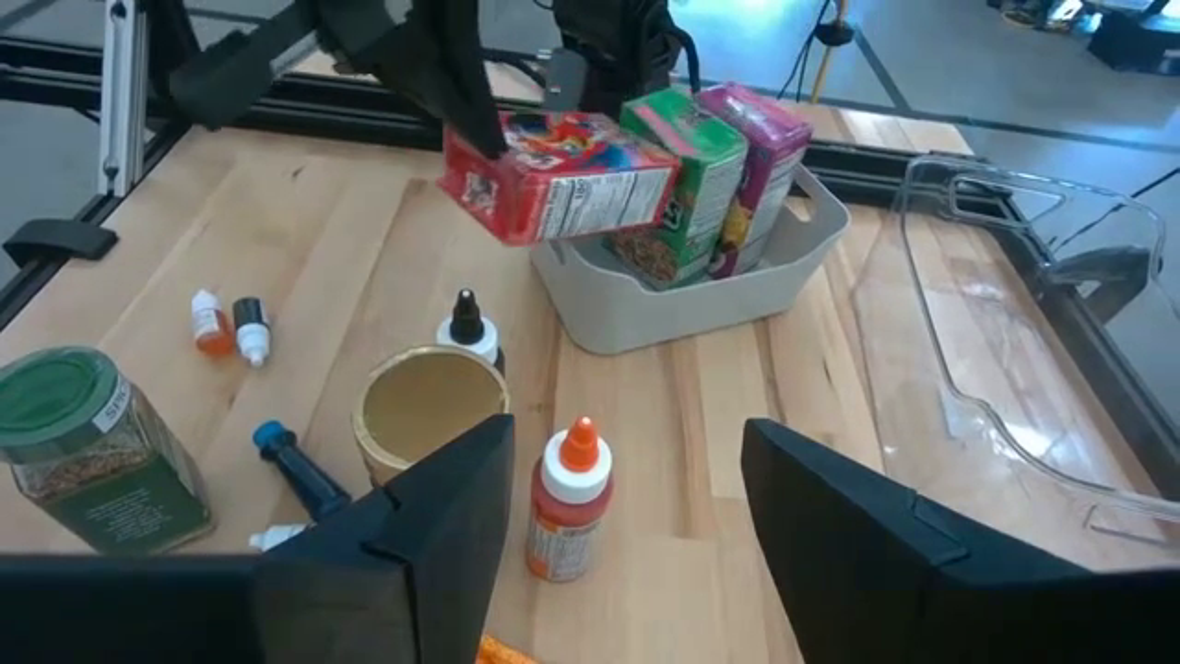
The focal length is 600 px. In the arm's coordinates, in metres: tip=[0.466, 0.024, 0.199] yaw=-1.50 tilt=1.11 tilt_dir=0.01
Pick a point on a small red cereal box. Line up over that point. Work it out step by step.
Small red cereal box: pixel (561, 176)
Where the gripper would land: below the picture
Gap right in the picture: about -0.013 m
Gap up in the picture: about 0.192 m
Picture right, in the arm's axes = (cos(yaw), sin(yaw)) = (cos(-1.50), sin(-1.50)) = (0.071, -0.997)
Picture up, in the arm's axes = (-sin(yaw), cos(yaw)) = (0.997, 0.071)
Move = gap right * picture right + gap up * picture up = -0.013 * (0.071, -0.997) + 0.192 * (0.997, 0.071) = (0.191, 0.027) m
New position = tip + move = (0.466, 0.024) + (0.191, 0.027) = (0.657, 0.051) m
Length of the move = sqrt(0.191^2 + 0.027^2) = 0.193 m
Lined up before the move (within 0.02 m)? 0.193 >= 0.02, so no
